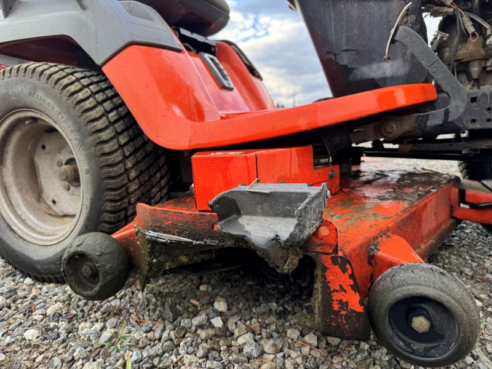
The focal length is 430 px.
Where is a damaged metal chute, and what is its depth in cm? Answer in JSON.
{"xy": [273, 219], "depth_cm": 74.7}
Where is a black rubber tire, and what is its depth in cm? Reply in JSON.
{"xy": [98, 264], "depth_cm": 98.4}
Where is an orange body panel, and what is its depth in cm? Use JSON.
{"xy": [198, 101], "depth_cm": 117.6}
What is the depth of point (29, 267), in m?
1.267
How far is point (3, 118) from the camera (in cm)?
128.5
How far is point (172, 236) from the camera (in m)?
0.934
